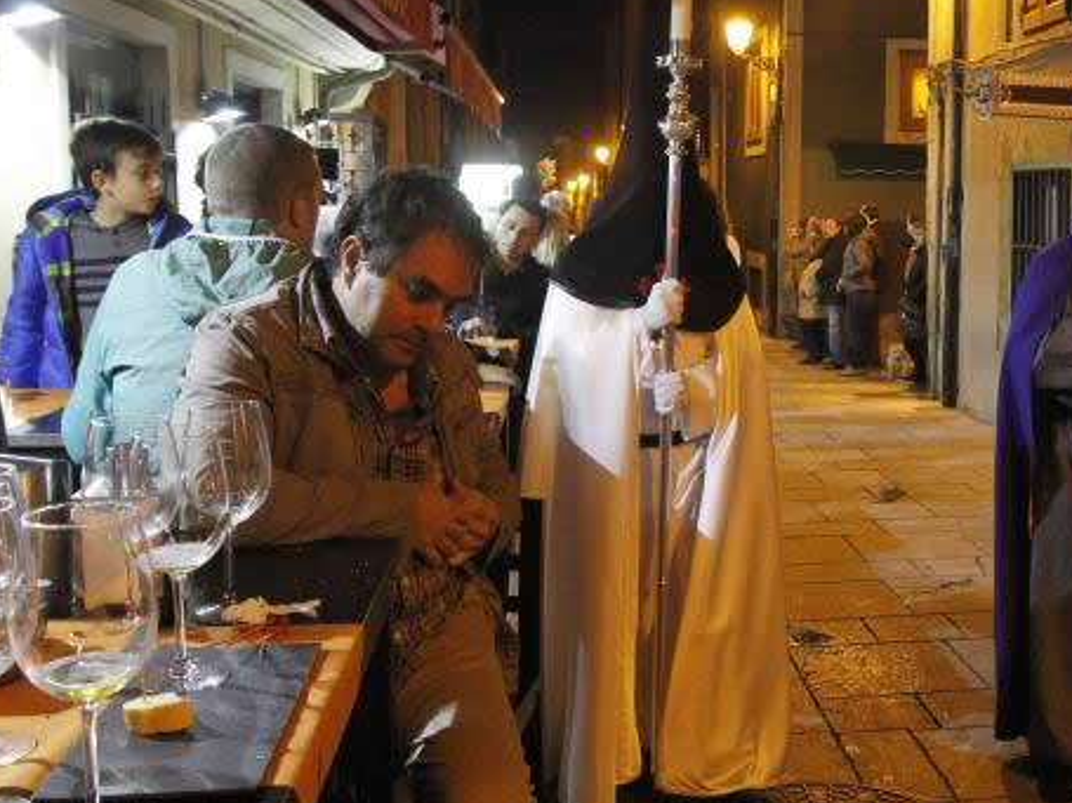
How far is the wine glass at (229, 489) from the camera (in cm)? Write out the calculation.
Edge pixels: (201, 403), (224, 615)
True size ≈ 33.5 cm
Size in the image = sqrt((224 - 201)^2 + (615 - 403)^2) = 213 px
Focal length ≈ 1280 px
Depth = focal length * true size / size in the image = 1280 * 33.5 / 213 = 201.3 cm
